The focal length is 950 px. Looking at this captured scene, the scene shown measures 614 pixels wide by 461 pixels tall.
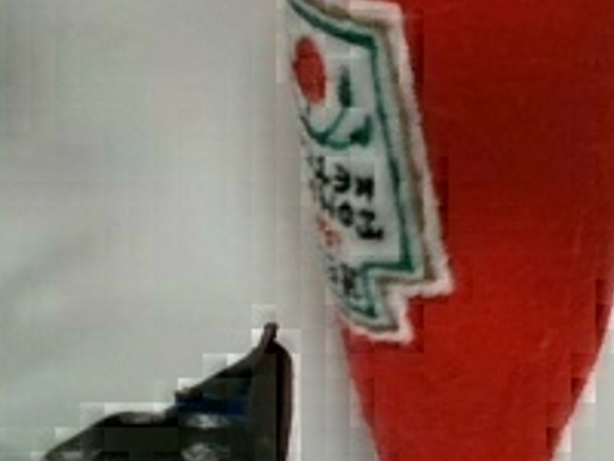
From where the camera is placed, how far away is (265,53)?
232 mm

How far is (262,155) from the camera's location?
0.769ft

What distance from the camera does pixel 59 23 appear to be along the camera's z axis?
0.23 meters

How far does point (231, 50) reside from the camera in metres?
0.23
